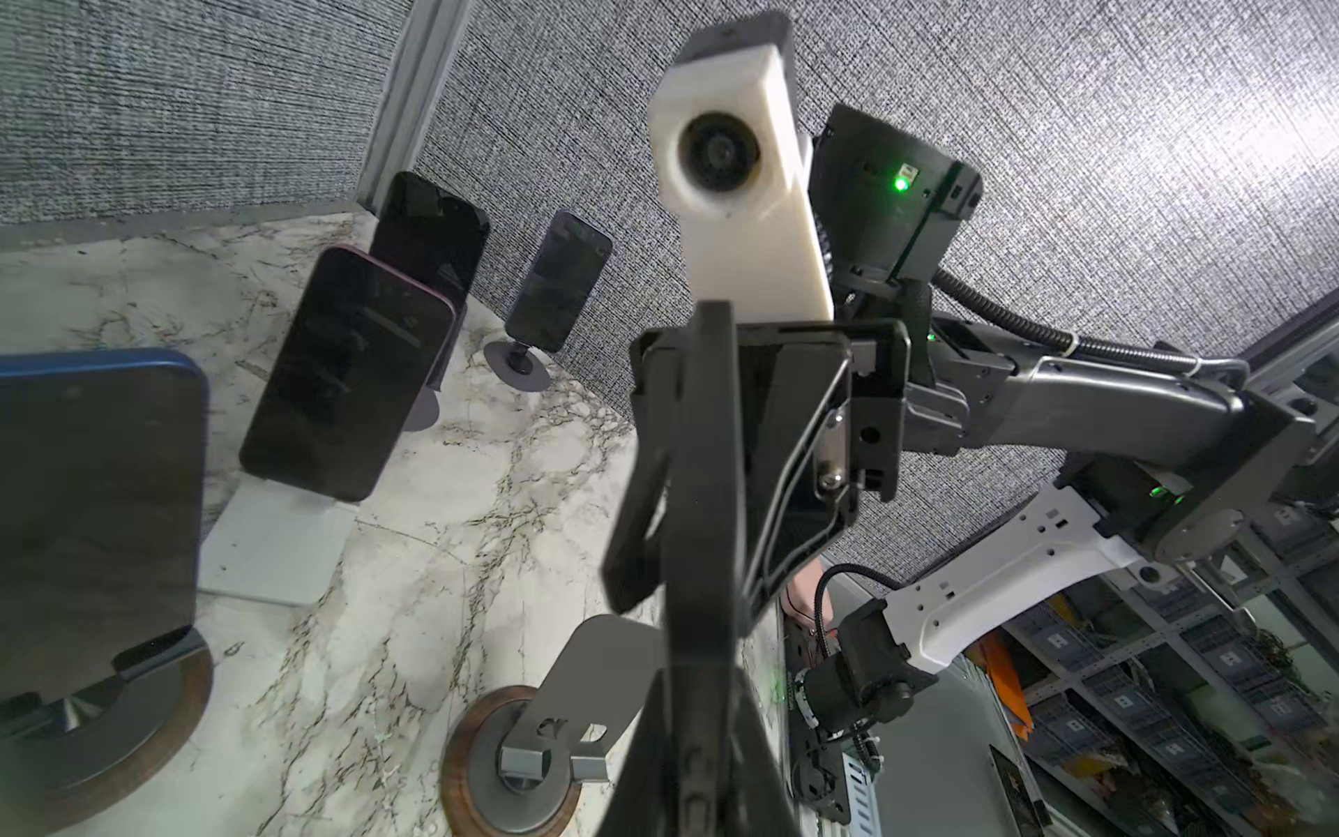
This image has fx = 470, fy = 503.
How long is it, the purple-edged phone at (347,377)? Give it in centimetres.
14.8 centimetres.
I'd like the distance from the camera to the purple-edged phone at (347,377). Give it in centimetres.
28.1 centimetres.
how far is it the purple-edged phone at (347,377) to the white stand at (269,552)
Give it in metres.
0.116 metres.
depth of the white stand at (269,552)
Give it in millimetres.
291 millimetres.
